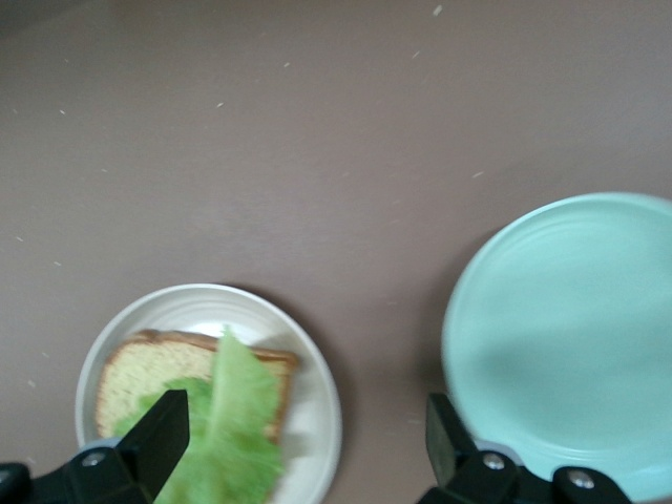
**Between pixel column 212, row 125 and the ruffled green lettuce leaf @ column 236, row 421, which is further from where the shot was taken?**
pixel column 212, row 125

**camera to the beige plate @ column 315, row 405 distance pls
Round it.**
approximately 12 in

**Determine whether the mint-green plate @ column 567, row 336 is located at a distance greater than 6.8 in from the camera. True or false?**
true

**How far is pixel column 123, row 191 from where the picture was taken? Round it.**
approximately 13 in

**How far back from the lens is pixel column 530, row 353? Round it.**
approximately 11 in

